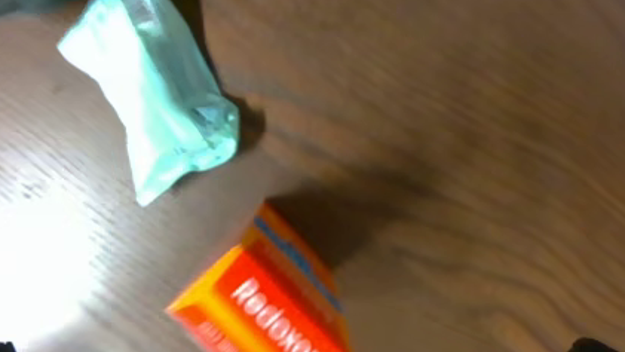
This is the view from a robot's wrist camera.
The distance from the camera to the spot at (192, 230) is 32 cm.
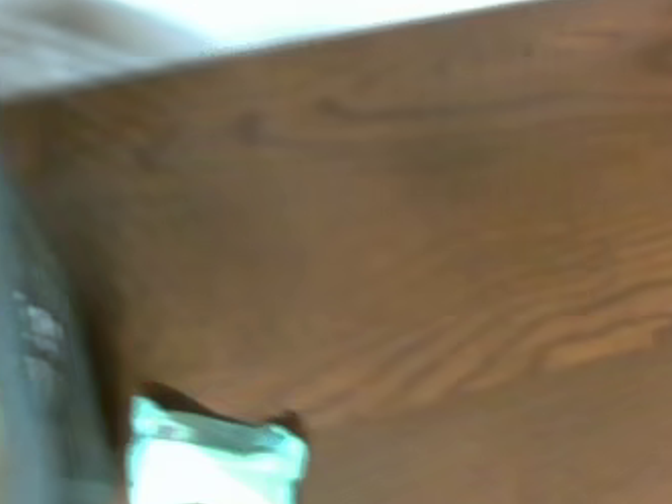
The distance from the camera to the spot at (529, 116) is 61 cm.
